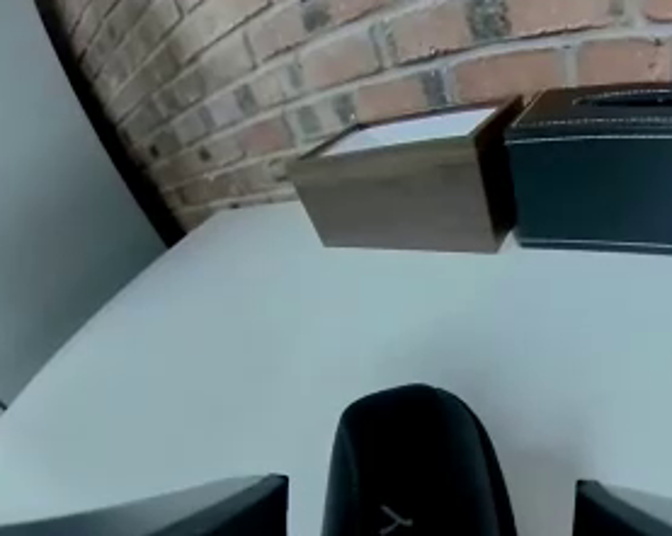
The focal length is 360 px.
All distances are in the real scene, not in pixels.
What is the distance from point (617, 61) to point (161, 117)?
754 millimetres

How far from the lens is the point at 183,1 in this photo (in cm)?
48.9

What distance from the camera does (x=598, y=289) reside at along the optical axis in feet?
0.647

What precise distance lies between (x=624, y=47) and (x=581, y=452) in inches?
12.51

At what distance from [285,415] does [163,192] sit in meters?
0.814

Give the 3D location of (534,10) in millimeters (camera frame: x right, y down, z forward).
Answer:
(156, -230, 254)

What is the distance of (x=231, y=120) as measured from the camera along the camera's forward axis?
1.925 feet

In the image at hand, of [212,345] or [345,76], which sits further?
[345,76]

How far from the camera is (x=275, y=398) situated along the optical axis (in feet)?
0.847

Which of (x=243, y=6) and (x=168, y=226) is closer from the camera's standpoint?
(x=243, y=6)

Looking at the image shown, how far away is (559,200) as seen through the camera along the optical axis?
219 millimetres

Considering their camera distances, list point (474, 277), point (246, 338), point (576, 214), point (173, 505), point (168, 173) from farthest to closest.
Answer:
point (168, 173) → point (246, 338) → point (474, 277) → point (576, 214) → point (173, 505)

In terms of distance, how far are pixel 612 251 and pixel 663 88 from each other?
13.9cm

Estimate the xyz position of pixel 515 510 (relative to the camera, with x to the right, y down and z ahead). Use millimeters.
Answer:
(74, 107, 126)

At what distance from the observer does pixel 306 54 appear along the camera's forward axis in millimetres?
430

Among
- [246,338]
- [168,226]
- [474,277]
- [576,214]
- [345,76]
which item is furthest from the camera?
[168,226]

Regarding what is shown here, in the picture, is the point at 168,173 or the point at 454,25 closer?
the point at 454,25

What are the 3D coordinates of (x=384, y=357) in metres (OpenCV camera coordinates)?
(0.031, 0.060, 0.241)

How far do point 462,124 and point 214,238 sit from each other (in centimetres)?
45.1

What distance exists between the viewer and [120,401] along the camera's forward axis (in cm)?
35.6

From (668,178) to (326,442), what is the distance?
10.42 inches

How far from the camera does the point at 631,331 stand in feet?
0.530

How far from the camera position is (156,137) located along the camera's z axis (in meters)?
0.764
